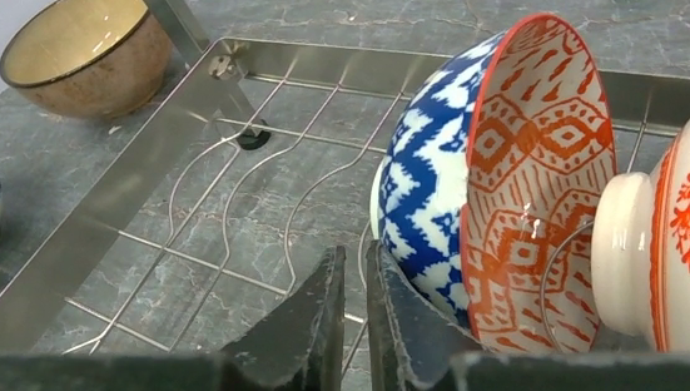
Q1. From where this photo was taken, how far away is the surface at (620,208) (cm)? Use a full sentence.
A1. The scene depth at the surface at (620,208) is 14.9 centimetres.

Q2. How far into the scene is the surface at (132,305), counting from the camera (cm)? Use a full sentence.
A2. The surface at (132,305) lies at roughly 31.3 centimetres from the camera.

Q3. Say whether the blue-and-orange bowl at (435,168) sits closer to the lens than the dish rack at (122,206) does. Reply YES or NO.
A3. YES

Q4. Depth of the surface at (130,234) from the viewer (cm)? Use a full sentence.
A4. Along the camera's viewing axis, the surface at (130,234) is 34.6 centimetres out.

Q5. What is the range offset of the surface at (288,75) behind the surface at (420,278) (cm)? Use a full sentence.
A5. With the surface at (420,278) set to zero depth, the surface at (288,75) sits at 17.6 centimetres.

